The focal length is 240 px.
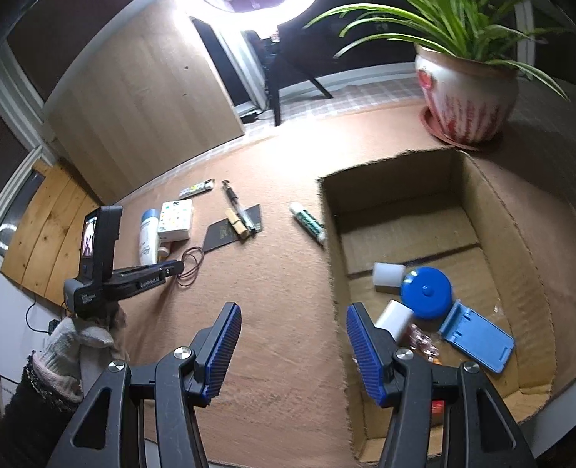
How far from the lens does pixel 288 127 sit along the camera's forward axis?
457 millimetres

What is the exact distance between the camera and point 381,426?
0.461 ft

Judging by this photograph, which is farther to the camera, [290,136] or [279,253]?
[290,136]

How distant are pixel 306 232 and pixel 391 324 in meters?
0.16

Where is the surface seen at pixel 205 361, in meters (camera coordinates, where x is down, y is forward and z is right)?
(0.044, 0.070, -0.029)

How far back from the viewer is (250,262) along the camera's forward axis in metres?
0.29

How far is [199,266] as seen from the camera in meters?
0.32

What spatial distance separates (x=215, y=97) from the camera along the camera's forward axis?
436 millimetres

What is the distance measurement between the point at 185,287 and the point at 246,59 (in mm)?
505

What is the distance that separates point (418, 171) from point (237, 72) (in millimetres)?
488

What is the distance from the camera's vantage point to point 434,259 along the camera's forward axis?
0.21m

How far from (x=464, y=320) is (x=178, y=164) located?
643 millimetres

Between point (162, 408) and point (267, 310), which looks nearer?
point (162, 408)

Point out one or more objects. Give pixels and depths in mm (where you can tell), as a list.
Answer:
- blue phone stand (476, 337): 142 mm
- potted plant (467, 99): 193 mm
- blue round container (426, 293): 181 mm
- cardboard box (523, 249)

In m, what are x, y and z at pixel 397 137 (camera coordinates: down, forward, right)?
(-0.157, 0.329, 0.174)

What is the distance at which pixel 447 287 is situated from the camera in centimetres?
17.6

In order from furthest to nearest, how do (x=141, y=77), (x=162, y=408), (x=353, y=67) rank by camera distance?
(x=353, y=67) > (x=141, y=77) > (x=162, y=408)

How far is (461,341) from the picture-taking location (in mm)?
148
